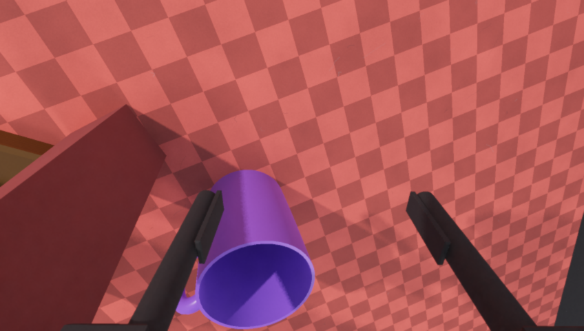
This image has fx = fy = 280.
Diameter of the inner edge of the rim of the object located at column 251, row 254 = 6.8 centimetres
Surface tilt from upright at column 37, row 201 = 0 degrees
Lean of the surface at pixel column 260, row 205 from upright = 1 degree
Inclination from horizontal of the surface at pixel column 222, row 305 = 90 degrees
